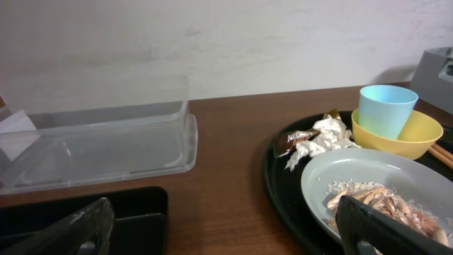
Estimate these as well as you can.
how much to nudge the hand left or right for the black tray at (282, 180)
right by 8 cm
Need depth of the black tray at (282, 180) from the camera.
roughly 34 cm
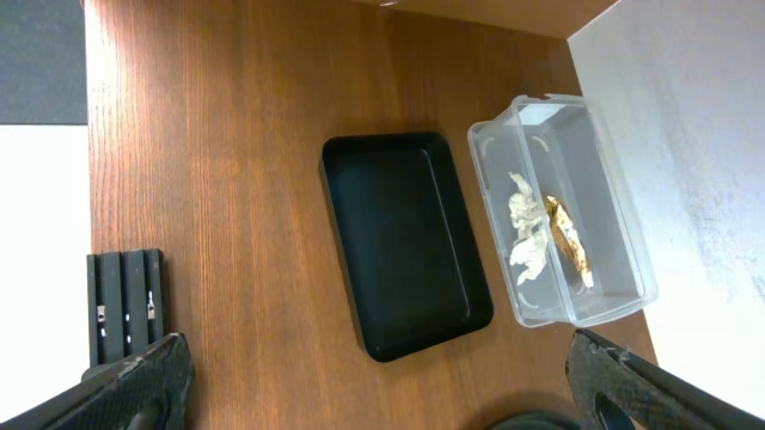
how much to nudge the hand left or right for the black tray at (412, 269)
right by 4 cm
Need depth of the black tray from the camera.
roughly 52 cm
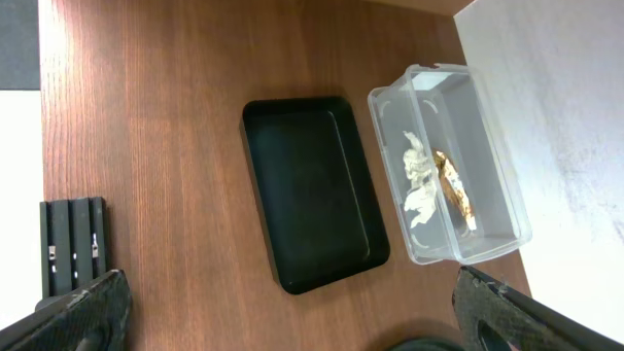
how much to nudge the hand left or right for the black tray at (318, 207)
right by 3 cm
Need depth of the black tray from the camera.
roughly 51 cm
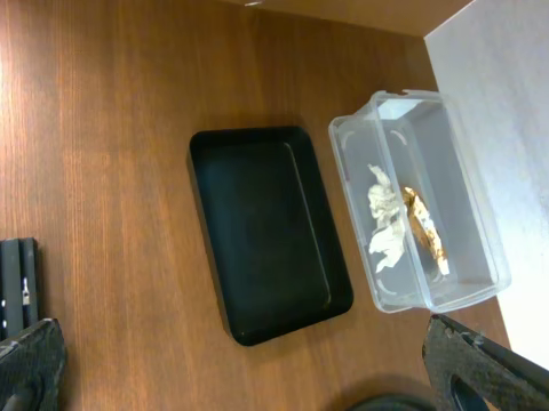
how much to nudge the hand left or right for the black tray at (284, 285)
right by 5 cm
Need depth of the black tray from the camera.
roughly 51 cm
